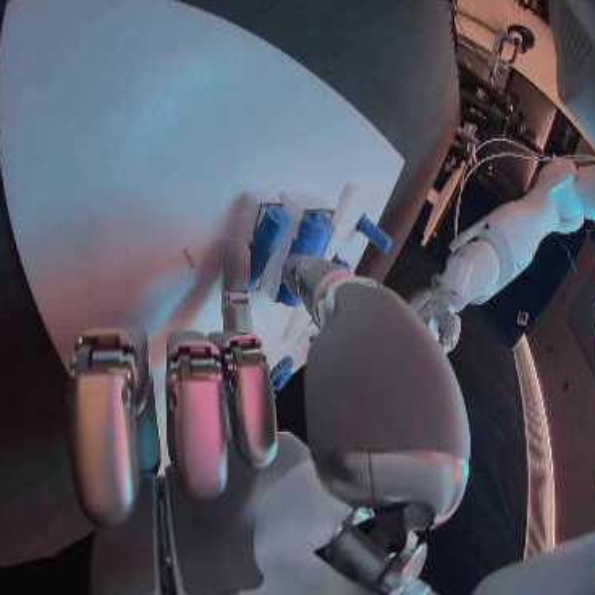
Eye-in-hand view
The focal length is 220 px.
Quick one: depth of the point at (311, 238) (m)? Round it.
The point at (311, 238) sits about 0.15 meters away.
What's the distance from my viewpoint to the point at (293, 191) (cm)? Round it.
Estimated at 15 centimeters.
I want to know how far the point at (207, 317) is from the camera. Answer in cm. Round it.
Somewhere near 15 centimeters.
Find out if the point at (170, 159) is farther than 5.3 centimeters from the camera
Yes.
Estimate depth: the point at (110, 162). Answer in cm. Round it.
Approximately 6 centimeters.
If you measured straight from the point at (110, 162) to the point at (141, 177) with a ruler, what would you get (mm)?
Around 15 millimeters.
